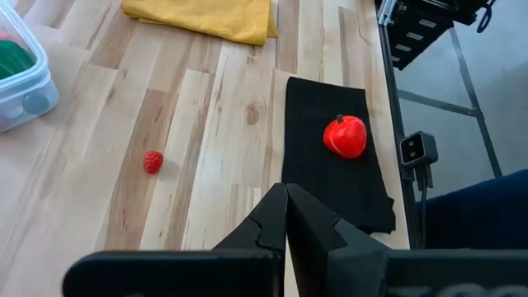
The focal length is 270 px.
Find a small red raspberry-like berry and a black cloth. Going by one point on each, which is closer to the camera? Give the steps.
Small red raspberry-like berry: pixel (153, 160), depth ≈ 31.7 cm
Black cloth: pixel (341, 181), depth ≈ 37.7 cm
Depths: 31.7 < 37.7
Answer: small red raspberry-like berry
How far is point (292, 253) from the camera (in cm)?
8.9
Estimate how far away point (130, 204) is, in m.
0.308
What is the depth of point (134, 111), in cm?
35.4
